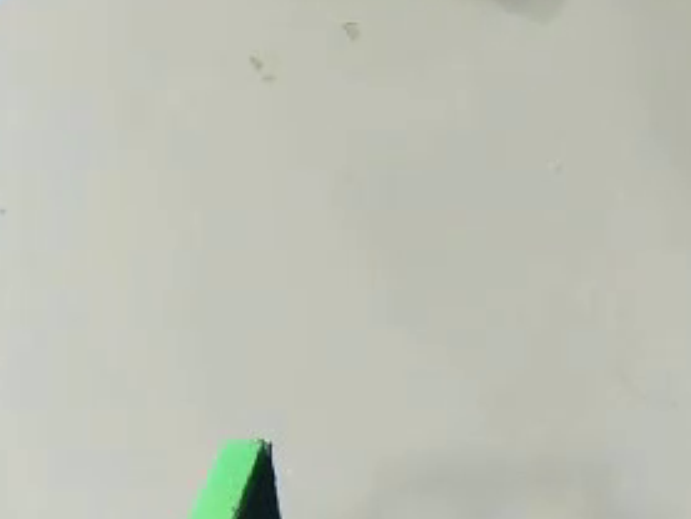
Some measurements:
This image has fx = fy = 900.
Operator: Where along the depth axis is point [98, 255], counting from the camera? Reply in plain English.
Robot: In this image, the depth of point [98, 255] is roughly 50.7 cm.
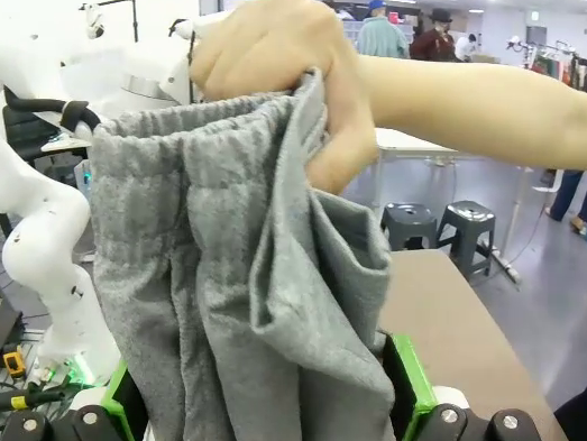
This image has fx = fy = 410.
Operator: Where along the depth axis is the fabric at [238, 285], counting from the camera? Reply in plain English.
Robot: In this image, the depth of the fabric at [238, 285] is roughly 9.0 cm.
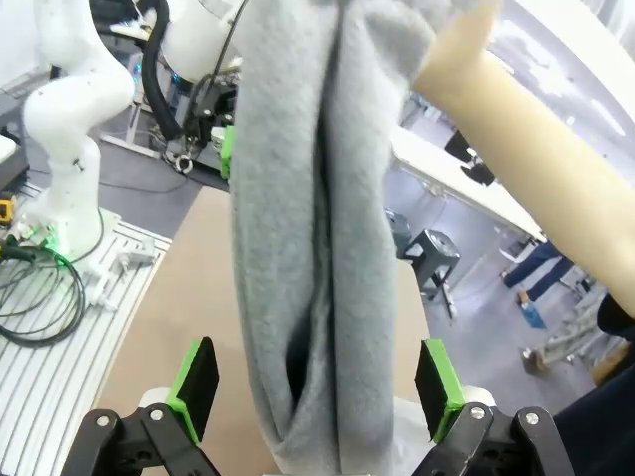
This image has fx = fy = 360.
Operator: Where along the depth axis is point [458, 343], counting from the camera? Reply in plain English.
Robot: In this image, the depth of point [458, 343] is roughly 223.2 cm.
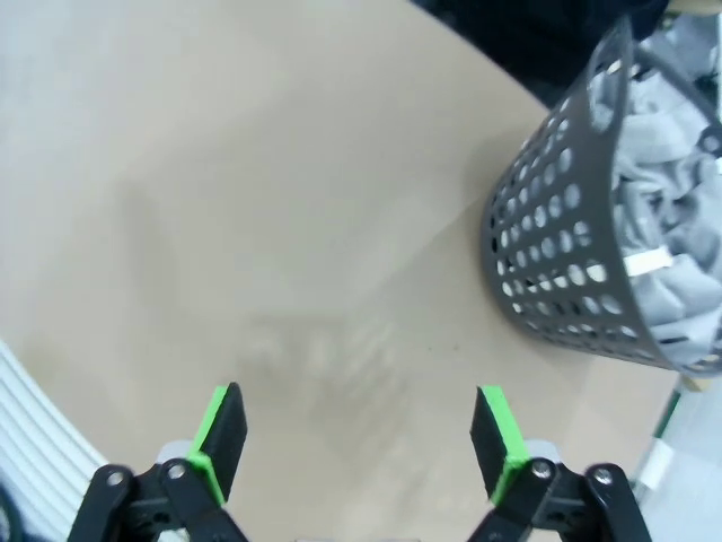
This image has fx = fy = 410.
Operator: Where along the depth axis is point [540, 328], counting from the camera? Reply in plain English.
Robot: In this image, the depth of point [540, 328] is roughly 32.8 cm.
